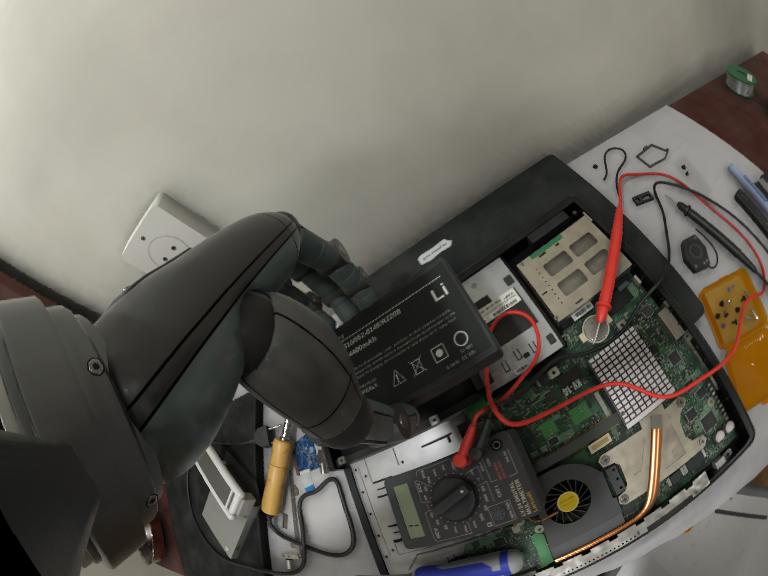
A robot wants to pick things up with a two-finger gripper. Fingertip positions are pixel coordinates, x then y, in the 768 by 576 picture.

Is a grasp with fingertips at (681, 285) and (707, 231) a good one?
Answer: No

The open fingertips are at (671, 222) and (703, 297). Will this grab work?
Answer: Yes

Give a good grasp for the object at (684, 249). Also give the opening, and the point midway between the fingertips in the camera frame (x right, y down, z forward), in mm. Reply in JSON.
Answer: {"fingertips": [[683, 229], [706, 283]], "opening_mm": 58, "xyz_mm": [280, -30, 175]}

